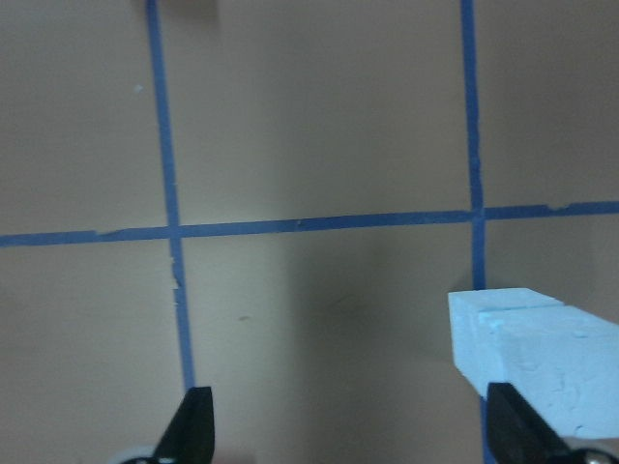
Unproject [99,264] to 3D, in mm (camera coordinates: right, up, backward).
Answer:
(-174, -25, -367)

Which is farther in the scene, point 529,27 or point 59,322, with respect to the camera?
point 59,322

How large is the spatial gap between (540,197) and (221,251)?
0.839 feet

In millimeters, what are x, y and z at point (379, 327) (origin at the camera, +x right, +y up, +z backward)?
(54, -75, -362)

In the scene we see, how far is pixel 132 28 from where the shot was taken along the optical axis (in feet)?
1.163

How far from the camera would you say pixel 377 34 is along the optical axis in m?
0.347

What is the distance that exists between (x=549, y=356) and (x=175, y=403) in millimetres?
284

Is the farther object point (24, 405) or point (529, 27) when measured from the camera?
point (24, 405)

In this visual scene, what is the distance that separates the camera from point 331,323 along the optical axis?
363 millimetres

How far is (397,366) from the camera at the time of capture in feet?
1.191

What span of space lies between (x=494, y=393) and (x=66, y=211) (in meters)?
0.351

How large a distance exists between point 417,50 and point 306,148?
114 mm

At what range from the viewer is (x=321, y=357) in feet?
1.197

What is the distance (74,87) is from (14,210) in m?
0.112

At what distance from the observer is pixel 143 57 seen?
0.355m

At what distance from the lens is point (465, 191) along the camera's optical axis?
352mm

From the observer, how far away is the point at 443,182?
352 millimetres

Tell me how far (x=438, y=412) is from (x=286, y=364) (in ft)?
0.424

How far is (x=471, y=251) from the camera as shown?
35.5 centimetres

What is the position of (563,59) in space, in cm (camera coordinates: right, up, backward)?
(19.3, 13.4, -34.3)
